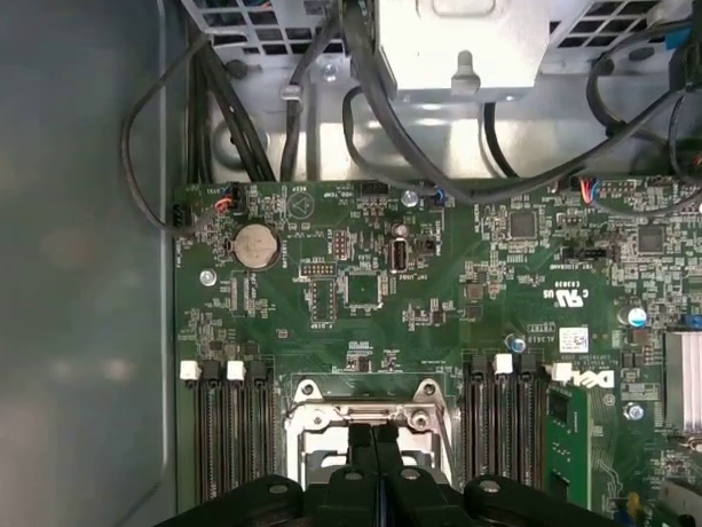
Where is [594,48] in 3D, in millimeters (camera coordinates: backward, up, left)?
(-215, 102, -116)

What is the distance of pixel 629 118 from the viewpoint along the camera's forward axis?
22.2cm

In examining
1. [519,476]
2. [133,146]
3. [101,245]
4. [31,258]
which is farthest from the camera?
[519,476]

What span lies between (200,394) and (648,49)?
266 millimetres

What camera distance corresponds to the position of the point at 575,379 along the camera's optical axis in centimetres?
20.7

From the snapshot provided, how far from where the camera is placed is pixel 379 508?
109mm

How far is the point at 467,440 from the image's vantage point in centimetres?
20.5

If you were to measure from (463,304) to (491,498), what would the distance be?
0.369 ft

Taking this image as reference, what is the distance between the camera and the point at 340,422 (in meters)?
0.203

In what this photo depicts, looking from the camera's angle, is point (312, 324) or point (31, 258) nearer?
point (31, 258)

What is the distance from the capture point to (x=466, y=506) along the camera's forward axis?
0.107m

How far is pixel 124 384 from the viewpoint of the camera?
0.172 meters

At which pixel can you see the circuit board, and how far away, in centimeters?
(362, 285), 21.0 centimeters

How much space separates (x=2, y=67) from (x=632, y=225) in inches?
9.36

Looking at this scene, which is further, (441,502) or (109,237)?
(109,237)

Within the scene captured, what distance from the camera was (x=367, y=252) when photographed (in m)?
0.211

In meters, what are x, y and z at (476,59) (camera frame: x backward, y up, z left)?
(-0.129, 0.058, -0.036)

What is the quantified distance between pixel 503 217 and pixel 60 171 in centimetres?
17.4
